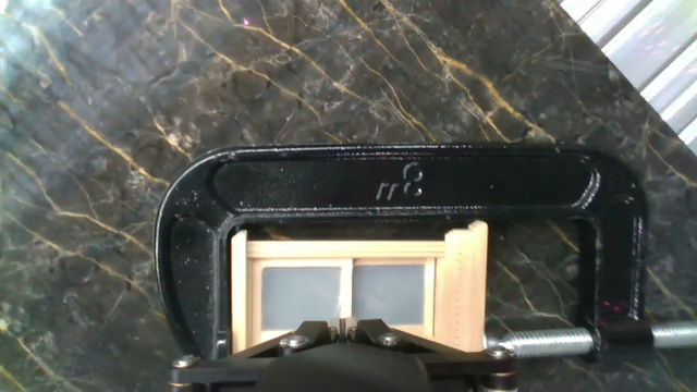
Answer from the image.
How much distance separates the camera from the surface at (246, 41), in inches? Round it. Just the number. 11
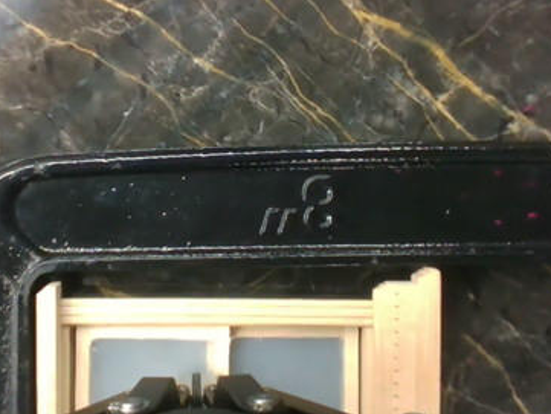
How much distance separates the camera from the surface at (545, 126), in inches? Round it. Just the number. 11
